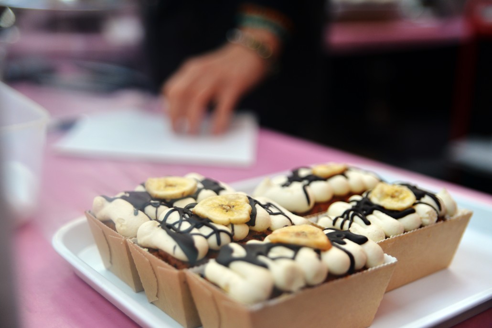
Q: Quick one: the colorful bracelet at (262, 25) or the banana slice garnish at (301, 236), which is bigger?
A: Larger one: the colorful bracelet.
